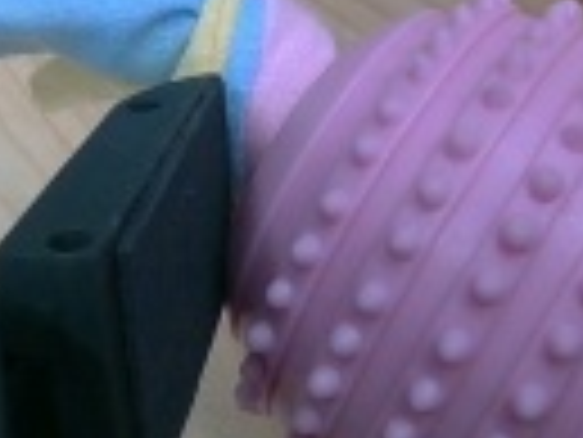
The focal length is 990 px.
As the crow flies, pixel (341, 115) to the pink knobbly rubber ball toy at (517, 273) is 0.02 m.
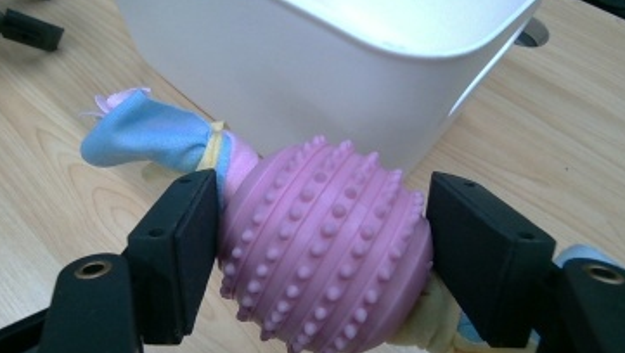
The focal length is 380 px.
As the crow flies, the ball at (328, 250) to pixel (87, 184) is 0.24 m.
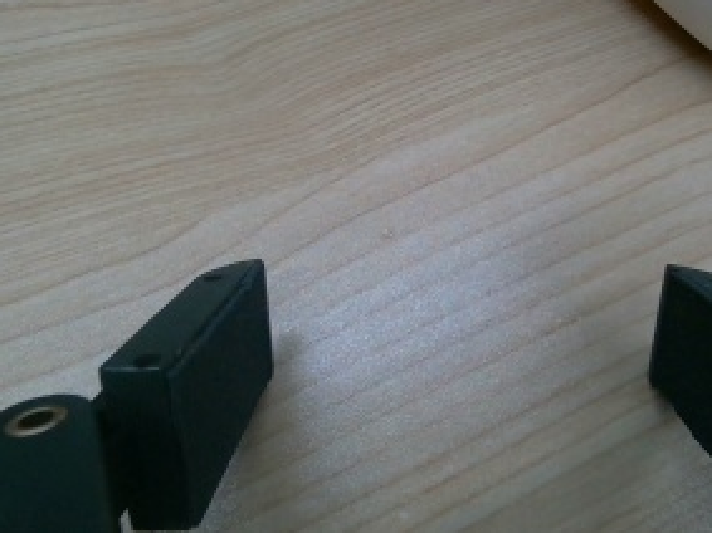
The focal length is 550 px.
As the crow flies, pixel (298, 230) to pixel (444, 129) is 0.04 m.
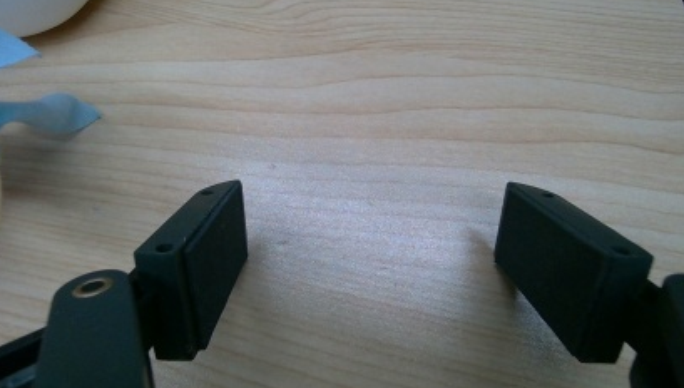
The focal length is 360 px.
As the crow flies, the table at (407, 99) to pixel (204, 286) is 0.10 m.
